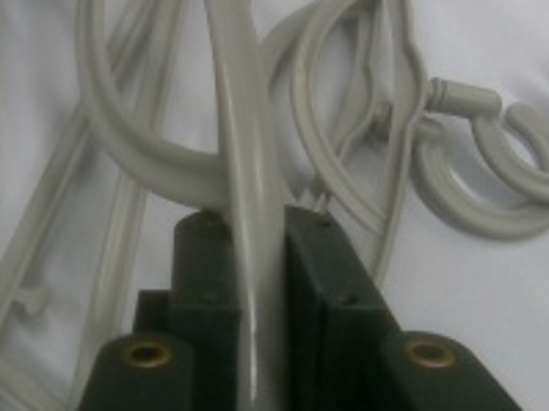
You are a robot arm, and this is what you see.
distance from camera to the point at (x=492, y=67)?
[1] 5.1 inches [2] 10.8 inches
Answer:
2
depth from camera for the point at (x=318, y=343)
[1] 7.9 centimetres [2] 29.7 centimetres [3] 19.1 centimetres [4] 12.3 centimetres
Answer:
1
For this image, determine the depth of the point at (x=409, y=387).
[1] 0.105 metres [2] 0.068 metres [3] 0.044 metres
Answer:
2
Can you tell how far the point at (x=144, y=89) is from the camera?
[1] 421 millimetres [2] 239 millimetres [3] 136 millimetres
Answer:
2
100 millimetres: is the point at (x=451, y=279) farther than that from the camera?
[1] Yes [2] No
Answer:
1
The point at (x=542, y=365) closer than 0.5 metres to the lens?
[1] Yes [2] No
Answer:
1
